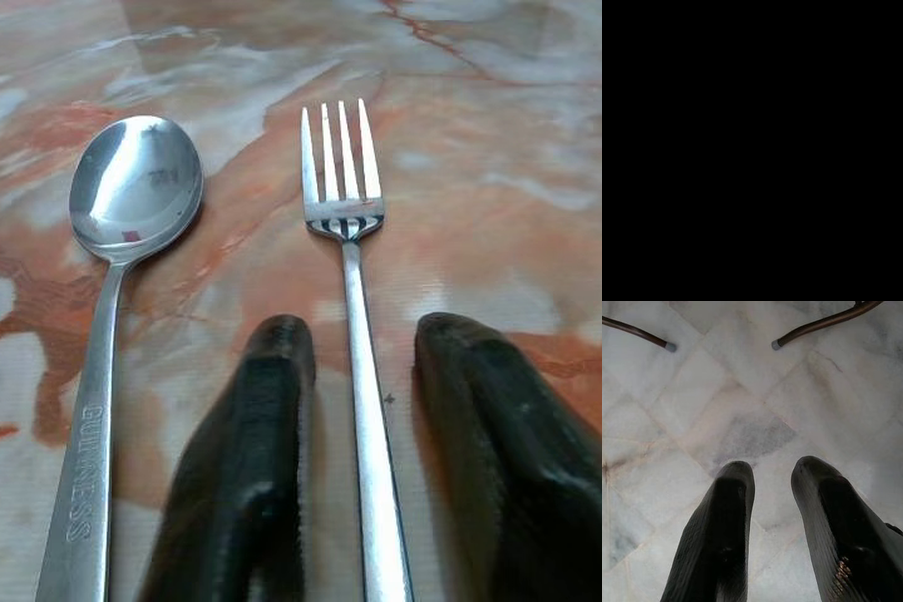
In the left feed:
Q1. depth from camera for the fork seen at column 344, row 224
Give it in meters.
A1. About 0.145 meters from the camera.

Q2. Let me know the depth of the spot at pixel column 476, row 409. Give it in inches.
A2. Somewhere near 3.0 inches.

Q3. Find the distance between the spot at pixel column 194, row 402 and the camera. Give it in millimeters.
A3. The camera is 112 millimeters from the spot at pixel column 194, row 402.

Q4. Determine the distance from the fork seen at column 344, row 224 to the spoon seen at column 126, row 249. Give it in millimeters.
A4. Best guess: 61 millimeters.

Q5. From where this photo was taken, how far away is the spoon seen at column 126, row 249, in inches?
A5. Close to 5.5 inches.

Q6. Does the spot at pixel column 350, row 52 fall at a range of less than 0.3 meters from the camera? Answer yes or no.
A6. Yes.

